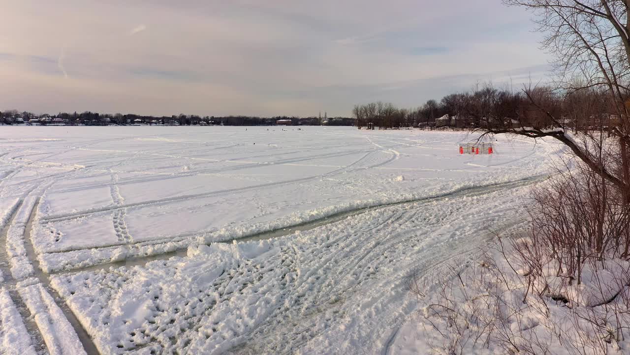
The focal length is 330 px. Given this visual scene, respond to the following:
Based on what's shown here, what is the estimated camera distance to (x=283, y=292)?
4.96m

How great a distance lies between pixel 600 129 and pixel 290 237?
229 inches

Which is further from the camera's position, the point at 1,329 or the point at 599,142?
the point at 599,142

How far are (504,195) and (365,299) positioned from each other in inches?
340

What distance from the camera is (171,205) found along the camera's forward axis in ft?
32.9

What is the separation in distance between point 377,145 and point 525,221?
2296cm

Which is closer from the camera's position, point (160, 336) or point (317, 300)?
point (160, 336)

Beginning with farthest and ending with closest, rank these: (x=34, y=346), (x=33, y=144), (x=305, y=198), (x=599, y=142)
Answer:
1. (x=33, y=144)
2. (x=305, y=198)
3. (x=599, y=142)
4. (x=34, y=346)

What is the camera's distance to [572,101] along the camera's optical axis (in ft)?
21.3

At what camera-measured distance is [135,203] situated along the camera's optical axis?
10164 millimetres

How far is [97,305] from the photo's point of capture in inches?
182

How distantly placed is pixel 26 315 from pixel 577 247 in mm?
7791

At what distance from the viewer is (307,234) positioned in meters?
7.45

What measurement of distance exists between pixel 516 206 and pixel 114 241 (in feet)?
34.4

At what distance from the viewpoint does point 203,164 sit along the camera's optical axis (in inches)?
712

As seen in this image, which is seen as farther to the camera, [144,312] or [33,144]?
[33,144]

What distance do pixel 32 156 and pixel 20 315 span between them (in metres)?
21.6

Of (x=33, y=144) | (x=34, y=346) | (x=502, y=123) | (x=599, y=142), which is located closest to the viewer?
(x=34, y=346)

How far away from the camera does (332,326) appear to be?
4109 millimetres

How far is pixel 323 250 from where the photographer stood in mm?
6535

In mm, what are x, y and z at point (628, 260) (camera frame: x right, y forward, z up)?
(4527, 4727, -1189)

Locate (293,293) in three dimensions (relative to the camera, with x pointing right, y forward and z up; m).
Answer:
(-0.32, 4.95, -1.74)

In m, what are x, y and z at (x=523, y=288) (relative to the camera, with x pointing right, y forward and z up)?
(2.90, 4.56, -1.54)
